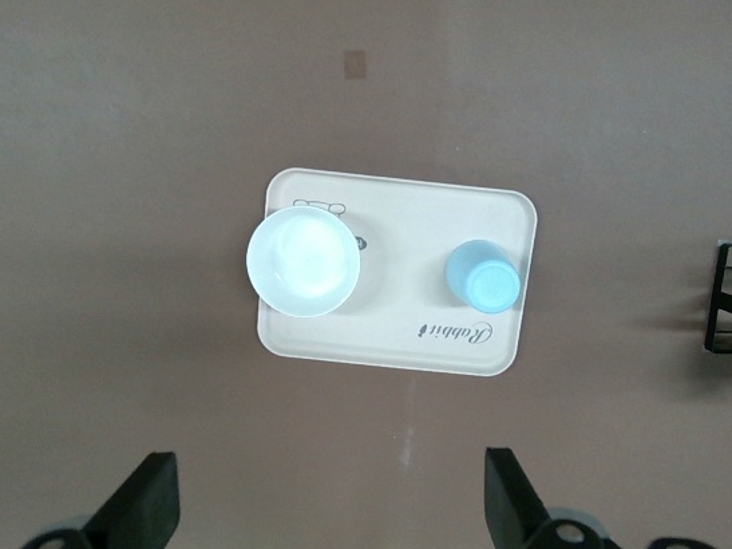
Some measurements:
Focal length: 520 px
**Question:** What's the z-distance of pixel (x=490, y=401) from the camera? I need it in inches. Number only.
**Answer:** 24.9

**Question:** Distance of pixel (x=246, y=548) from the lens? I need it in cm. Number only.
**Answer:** 67.2

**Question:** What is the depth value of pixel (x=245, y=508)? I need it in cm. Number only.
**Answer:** 66.1

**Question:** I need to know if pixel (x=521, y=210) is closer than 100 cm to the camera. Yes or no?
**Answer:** Yes.

